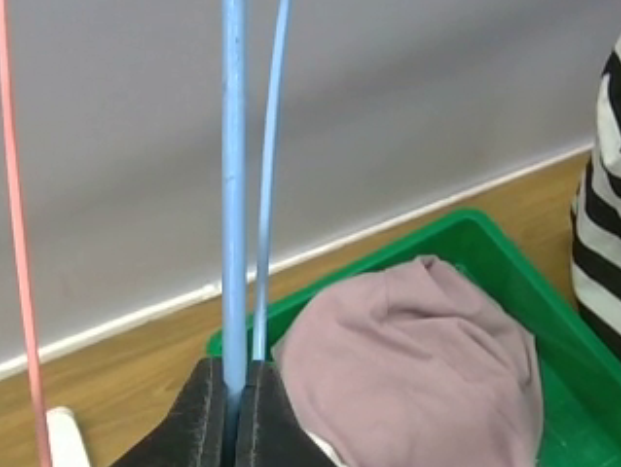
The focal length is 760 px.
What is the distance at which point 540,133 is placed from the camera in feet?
2.296

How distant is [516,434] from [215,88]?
0.310 metres

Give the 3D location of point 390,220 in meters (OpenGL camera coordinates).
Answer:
(0.070, 0.010, -0.687)

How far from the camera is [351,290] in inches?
22.27

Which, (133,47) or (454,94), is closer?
(133,47)

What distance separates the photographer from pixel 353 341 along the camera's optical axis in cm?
55.4

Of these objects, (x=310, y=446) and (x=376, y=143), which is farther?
(x=376, y=143)

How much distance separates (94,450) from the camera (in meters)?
0.573

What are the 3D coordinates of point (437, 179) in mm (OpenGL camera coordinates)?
(111, 47, -686)

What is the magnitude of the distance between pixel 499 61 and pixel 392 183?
0.132 meters

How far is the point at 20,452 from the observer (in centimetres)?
57.3

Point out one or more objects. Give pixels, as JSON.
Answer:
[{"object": "pink-red hanger", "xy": [6, 156]}]

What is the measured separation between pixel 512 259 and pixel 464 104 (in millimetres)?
132

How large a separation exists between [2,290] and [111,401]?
0.122 meters

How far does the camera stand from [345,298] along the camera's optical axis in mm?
564

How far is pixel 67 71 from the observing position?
44.6cm

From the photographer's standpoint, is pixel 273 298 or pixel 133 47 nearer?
pixel 133 47

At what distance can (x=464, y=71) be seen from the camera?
593mm
